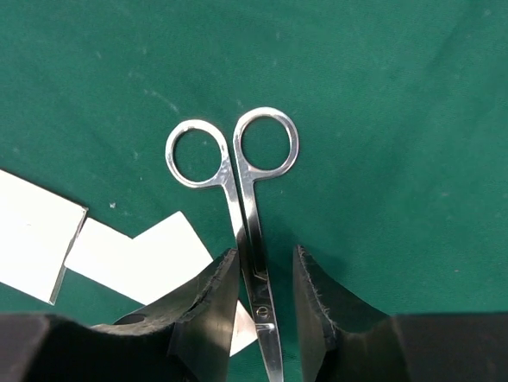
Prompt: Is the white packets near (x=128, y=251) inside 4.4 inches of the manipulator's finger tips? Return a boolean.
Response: true

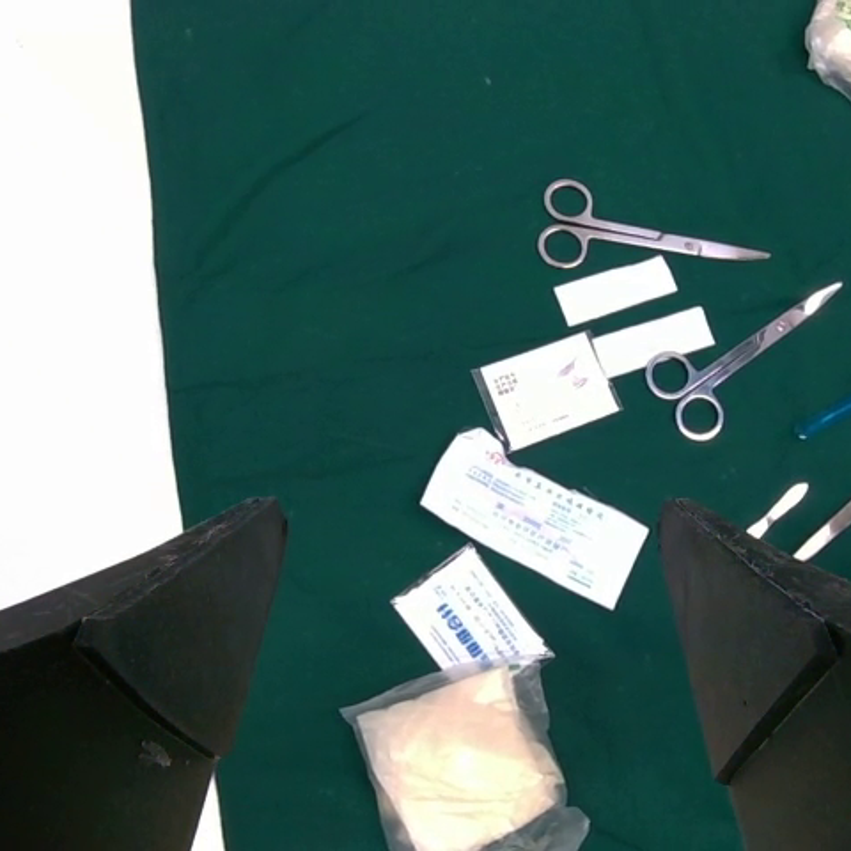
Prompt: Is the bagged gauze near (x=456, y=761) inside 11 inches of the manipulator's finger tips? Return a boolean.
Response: true

